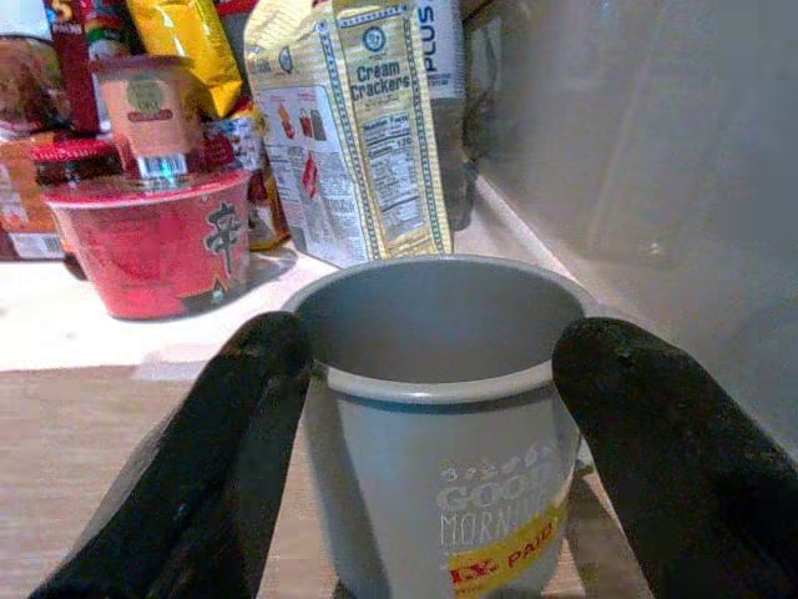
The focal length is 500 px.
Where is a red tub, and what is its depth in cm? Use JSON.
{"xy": [162, 255], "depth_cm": 31.4}
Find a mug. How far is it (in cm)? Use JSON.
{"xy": [442, 431], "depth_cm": 9.8}
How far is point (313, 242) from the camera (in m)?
0.420
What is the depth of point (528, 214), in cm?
36.3
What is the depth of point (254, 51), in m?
0.376
